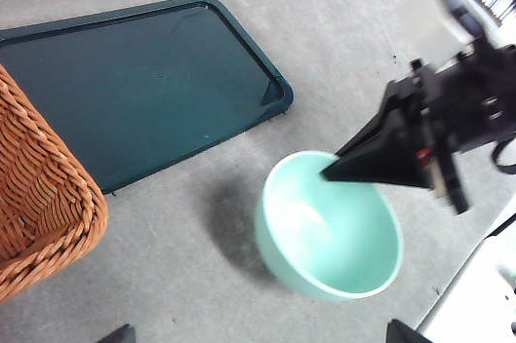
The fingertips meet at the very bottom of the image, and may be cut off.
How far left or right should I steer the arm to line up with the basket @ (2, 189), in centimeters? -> Left: 17.7 cm.
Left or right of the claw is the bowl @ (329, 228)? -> Right.
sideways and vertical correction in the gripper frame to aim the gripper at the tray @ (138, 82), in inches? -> Left: 4.5 in and up: 2.1 in.
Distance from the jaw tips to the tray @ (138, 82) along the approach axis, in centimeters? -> 32.1 cm.
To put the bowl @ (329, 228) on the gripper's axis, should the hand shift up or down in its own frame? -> Down.
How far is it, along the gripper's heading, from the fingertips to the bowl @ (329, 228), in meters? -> 0.264 m.
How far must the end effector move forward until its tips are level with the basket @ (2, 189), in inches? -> 7.3 in.
